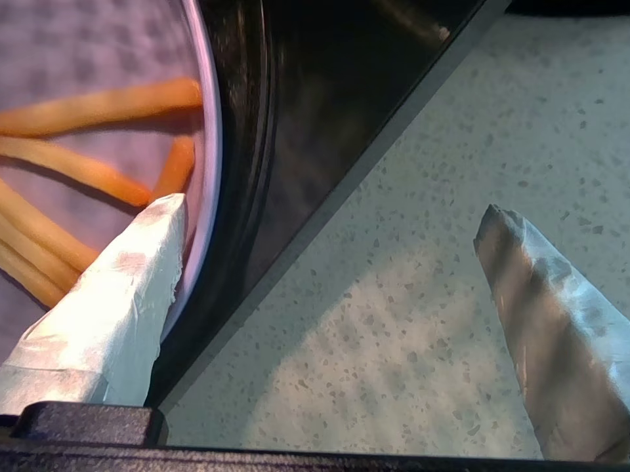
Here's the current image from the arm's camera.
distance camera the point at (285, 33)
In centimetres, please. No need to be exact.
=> 14 centimetres or so.
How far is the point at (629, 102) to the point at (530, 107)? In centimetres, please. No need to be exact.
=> roughly 3 centimetres
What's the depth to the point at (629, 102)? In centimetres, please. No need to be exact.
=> 16 centimetres or so.
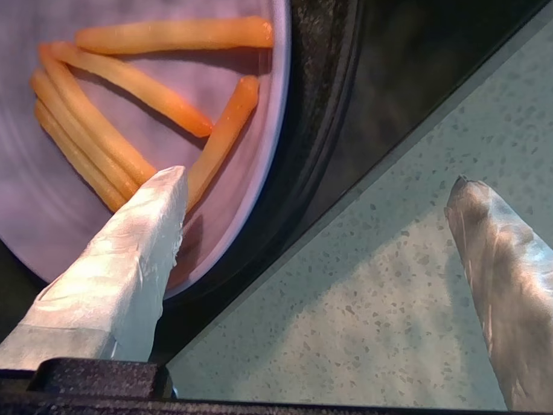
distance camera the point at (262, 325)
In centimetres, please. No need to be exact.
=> 24 centimetres or so.
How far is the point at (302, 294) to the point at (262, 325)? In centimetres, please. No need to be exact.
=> roughly 4 centimetres
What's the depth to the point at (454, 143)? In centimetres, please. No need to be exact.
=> 17 centimetres or so.
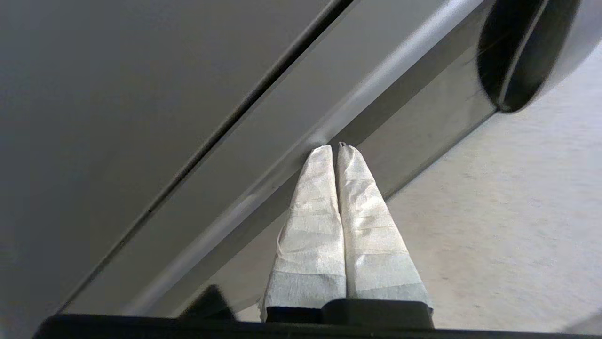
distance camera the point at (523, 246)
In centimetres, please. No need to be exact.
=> 31 centimetres or so.
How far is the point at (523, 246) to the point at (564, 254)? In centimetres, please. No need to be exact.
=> roughly 3 centimetres
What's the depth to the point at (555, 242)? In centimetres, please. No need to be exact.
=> 30 centimetres or so.
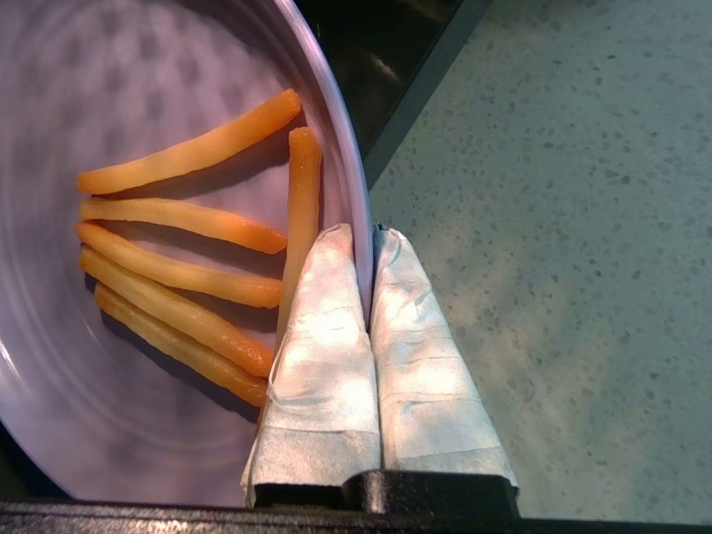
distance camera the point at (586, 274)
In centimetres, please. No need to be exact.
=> 21 centimetres or so.
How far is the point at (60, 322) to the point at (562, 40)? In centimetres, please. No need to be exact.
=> roughly 24 centimetres
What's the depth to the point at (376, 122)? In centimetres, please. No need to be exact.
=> 17 centimetres or so.
